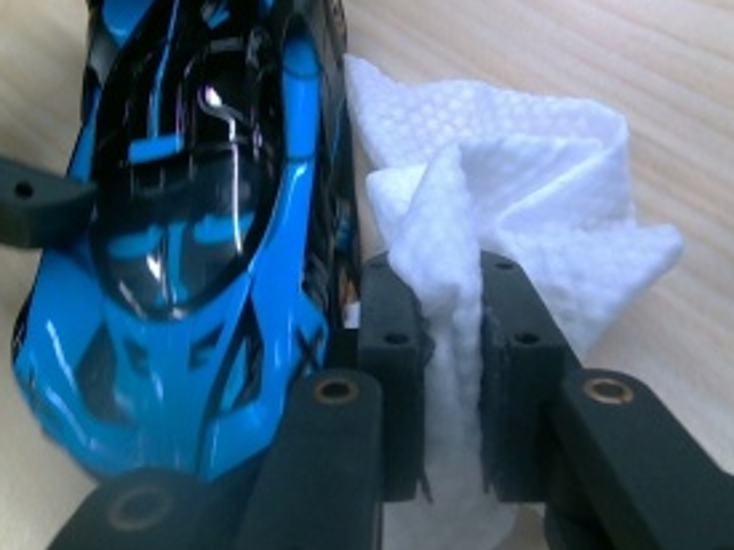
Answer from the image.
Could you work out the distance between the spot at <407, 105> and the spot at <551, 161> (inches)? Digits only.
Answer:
1.4
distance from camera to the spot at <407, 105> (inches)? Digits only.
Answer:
4.7
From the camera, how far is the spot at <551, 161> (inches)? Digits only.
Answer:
3.8
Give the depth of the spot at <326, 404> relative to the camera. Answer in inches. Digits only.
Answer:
2.5
